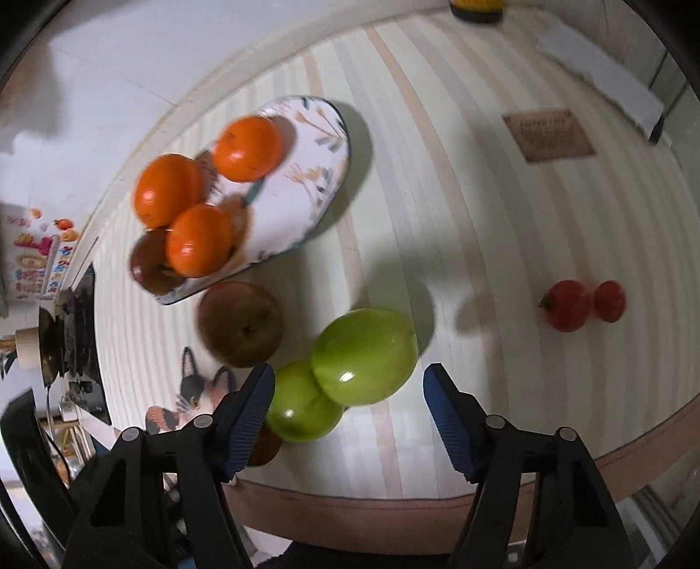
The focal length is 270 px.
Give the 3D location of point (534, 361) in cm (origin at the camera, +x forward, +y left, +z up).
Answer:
(14.0, -12.0, -4.1)

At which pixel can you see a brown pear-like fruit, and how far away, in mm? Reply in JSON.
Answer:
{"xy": [241, 322], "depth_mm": 163}

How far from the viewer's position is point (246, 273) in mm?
226

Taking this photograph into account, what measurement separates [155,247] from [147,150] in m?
0.267

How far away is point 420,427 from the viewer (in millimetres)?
165

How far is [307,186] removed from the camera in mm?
199

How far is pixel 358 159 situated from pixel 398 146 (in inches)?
1.30

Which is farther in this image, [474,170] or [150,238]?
[150,238]

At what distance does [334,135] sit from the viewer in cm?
17.9

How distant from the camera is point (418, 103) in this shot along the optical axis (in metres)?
0.176

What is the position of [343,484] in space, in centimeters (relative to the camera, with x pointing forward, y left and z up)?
(18.2, 0.3, -15.2)

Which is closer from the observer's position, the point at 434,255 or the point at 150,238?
the point at 434,255

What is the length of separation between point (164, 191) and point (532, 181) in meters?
0.306

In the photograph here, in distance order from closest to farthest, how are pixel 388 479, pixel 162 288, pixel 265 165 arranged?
pixel 388 479
pixel 265 165
pixel 162 288

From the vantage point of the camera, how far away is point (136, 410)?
0.319 meters

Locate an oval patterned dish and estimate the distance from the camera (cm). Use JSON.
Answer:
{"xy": [315, 175], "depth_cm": 19.6}

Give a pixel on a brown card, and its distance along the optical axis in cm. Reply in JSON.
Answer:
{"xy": [547, 136], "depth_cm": 13.6}

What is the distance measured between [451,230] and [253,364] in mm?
161

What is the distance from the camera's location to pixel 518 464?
5.1 cm

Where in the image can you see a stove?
(75,333)

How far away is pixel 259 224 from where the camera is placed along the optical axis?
21.5cm
